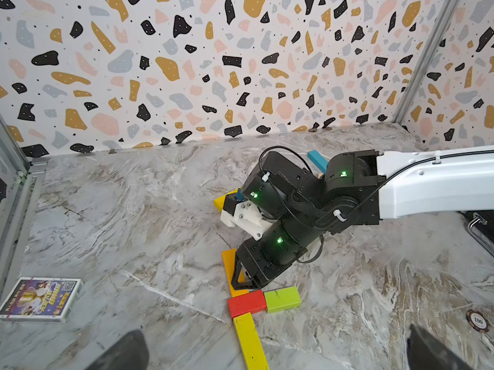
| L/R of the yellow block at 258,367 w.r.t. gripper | left |
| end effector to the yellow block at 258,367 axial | 17 cm |
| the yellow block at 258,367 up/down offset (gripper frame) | 29 cm down |
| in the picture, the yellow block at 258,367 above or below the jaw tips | below |
